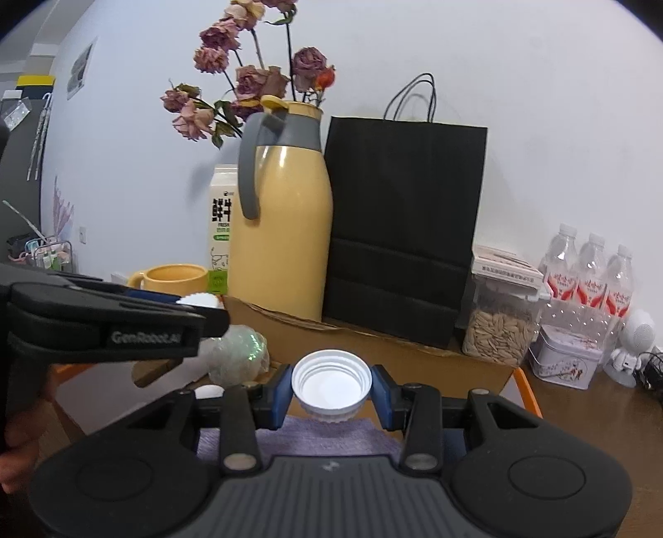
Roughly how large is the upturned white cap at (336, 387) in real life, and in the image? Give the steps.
Real size ≈ 3.5 cm
Edge pixels: (298, 362), (363, 404)
Size in the image = √((363 − 298)² + (404 − 362)²) = 77 px
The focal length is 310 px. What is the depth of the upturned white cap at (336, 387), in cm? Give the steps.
Distance from the camera = focal length × real size ÷ size in the image = 310 × 3.5 ÷ 77 = 14.1 cm
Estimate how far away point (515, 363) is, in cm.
37.8
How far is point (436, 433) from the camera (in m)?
0.067
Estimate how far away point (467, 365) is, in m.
0.264
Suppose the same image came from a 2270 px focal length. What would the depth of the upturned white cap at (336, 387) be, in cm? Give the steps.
Distance from the camera = focal length × real size ÷ size in the image = 2270 × 3.5 ÷ 77 = 103.2 cm
